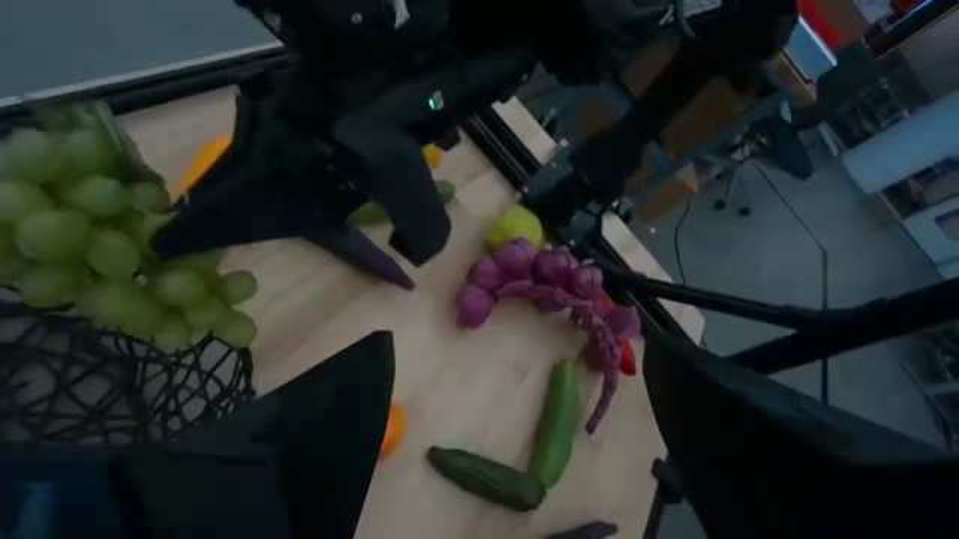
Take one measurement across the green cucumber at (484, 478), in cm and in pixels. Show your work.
True size ≈ 3.6 cm
Edges: (478, 495), (491, 460)
Size in pixels = √((491 - 478)² + (495 - 460)²) = 37 px
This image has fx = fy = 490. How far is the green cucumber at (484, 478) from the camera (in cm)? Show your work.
Depth = focal length · true size / size in pixels = 490 · 3.6 / 37 = 47.7 cm
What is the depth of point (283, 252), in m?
0.487
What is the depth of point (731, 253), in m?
3.371
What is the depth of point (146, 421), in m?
0.363
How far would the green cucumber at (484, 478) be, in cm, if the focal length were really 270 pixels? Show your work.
Depth = focal length · true size / size in pixels = 270 · 3.6 / 37 = 26.3 cm
